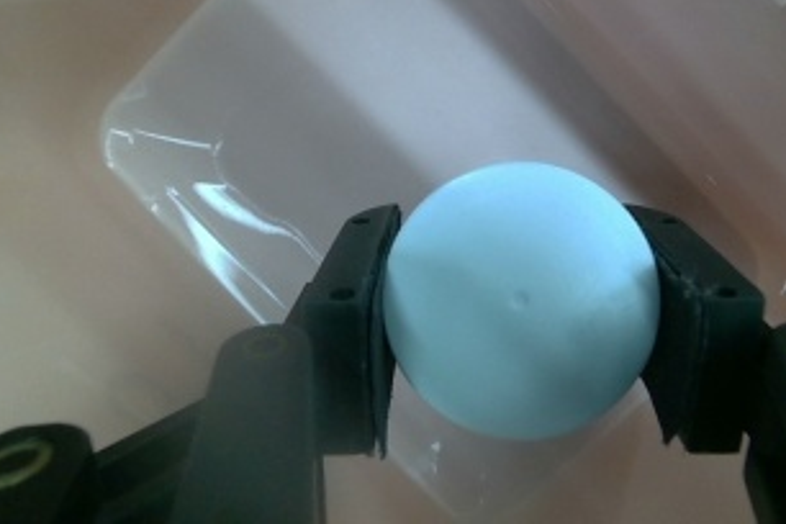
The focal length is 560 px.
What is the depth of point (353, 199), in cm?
19.1
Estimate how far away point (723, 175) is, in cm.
18.4
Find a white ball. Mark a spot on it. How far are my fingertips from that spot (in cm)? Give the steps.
Where the fingertips would meet: at (505, 247), depth ≈ 11.2 cm
White ball: at (520, 296), depth ≈ 8.1 cm
Forward = object depth - fingertip depth = 8.1 - 11.2 = -3.1 cm
Right of the fingertips ≈ 0.0 cm
Down from the fingertips ≈ 0.5 cm
Distance = √(forward² + right² + down²) = √((-3.1)² + 0.0² + 0.5²) = 3.1 cm
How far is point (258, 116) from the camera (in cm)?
19.0
